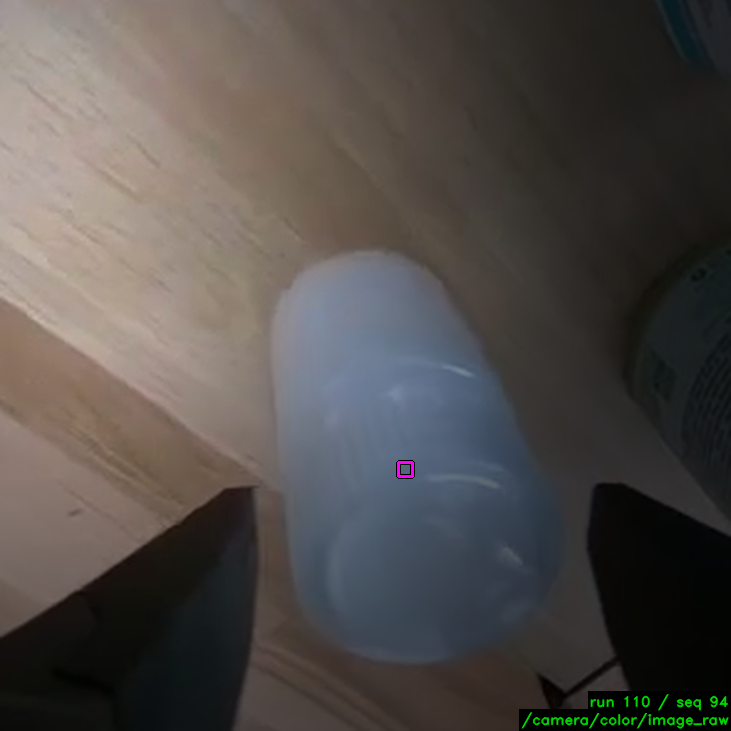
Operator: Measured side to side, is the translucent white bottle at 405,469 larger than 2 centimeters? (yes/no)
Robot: yes
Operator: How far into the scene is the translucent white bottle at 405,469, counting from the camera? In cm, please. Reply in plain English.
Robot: The translucent white bottle at 405,469 sits about 9.3 centimeters away.
